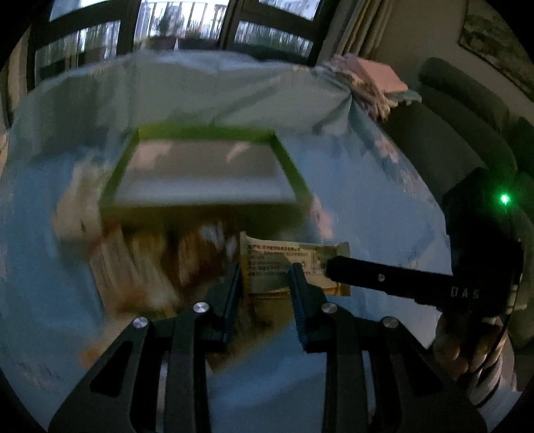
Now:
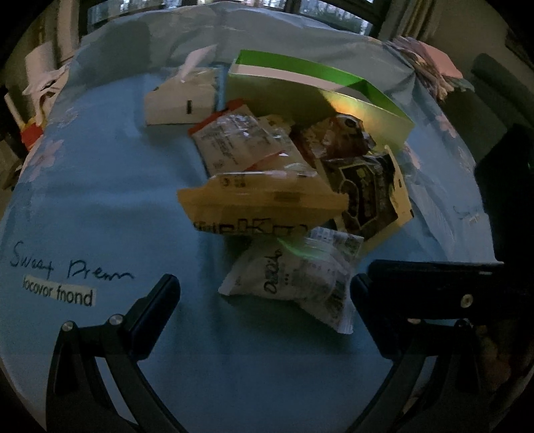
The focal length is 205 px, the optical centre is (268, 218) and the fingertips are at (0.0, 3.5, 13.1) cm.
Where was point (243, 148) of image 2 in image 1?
[115, 284]
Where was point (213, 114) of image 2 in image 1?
[100, 234]
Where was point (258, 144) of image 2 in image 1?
[125, 278]
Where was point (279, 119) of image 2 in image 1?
[150, 238]
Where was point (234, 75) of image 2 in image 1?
[103, 206]
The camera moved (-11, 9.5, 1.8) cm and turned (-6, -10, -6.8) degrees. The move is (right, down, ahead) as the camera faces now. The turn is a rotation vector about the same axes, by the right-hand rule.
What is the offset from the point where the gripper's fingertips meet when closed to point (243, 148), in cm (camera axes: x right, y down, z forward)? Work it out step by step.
Match in image 1: (115, 284)
Lens distortion: too large to triangulate
Depth by eye ≈ 17.5 cm
Right of the camera ≈ -2.2 cm
Down from the camera ≈ -6.2 cm
Offset = (right, down, depth) - fingertips = (-2.2, -6.2, 17.5) - (0.0, 3.5, 13.1) = (-2.2, -9.7, 4.4) cm
Between the fingers? no
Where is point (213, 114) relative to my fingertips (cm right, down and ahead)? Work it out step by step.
Match in image 1: (100, 234)
Lens distortion: too large to triangulate
Depth by eye ≈ 20.0 cm
Right of the camera ≈ -6.0 cm
Down from the camera ≈ -11.6 cm
Offset = (right, down, depth) - fingertips = (-6.0, -11.6, 20.0) - (0.0, 3.5, 13.1) = (-6.0, -15.1, 6.9) cm
Between the fingers? no
